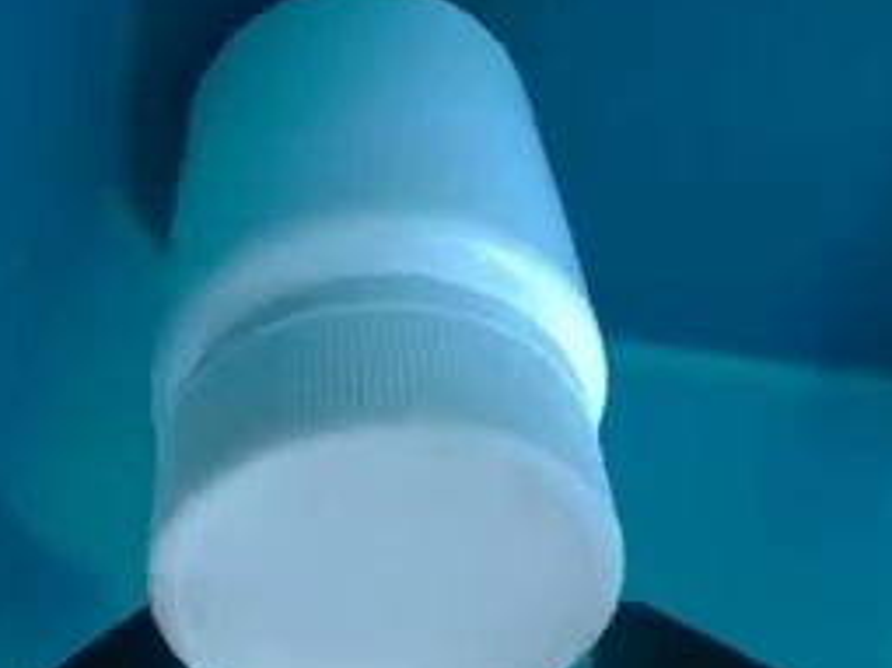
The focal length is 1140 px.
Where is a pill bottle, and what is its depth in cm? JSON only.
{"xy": [372, 410], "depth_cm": 7.9}
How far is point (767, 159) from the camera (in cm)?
14.4
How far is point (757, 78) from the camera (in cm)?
13.6
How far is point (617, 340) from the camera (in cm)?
16.2
